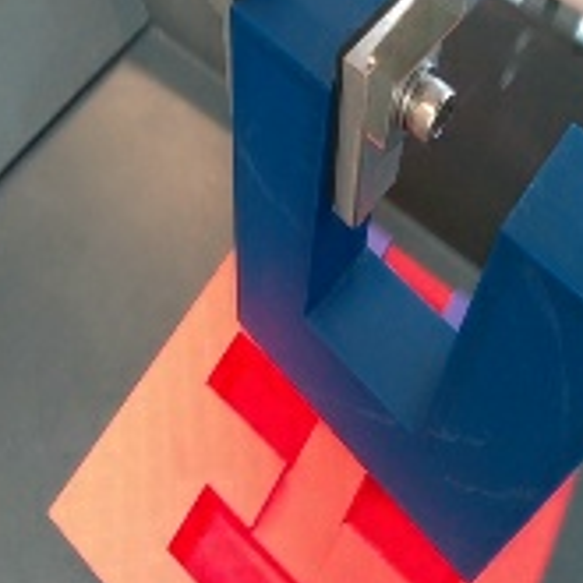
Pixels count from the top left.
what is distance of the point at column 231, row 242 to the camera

approx. 439 millimeters

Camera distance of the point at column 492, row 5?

approx. 334 millimeters

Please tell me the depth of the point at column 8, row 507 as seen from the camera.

approx. 360 millimeters

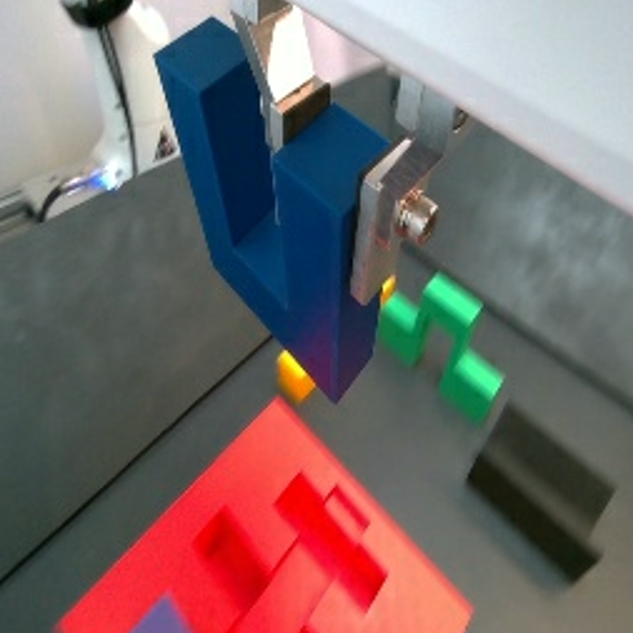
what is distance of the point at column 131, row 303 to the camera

approx. 425 millimeters

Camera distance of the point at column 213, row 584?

approx. 312 millimeters

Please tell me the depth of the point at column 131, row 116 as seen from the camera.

approx. 532 millimeters

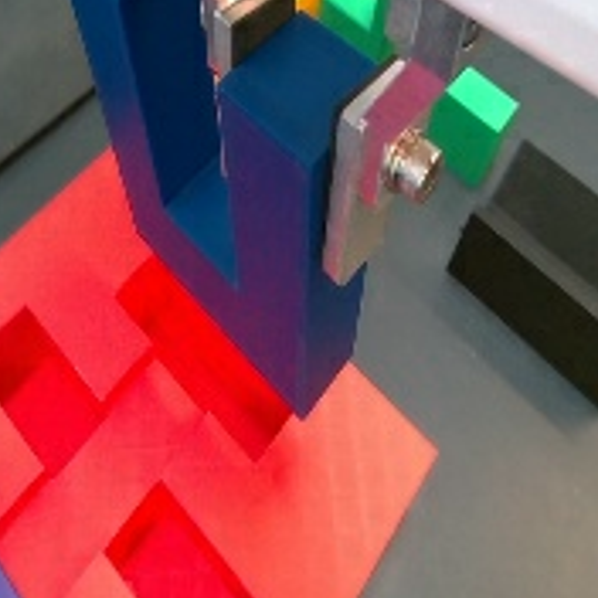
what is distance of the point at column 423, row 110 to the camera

approx. 115 millimeters

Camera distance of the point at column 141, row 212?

approx. 227 millimeters

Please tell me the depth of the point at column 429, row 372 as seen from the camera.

approx. 343 millimeters

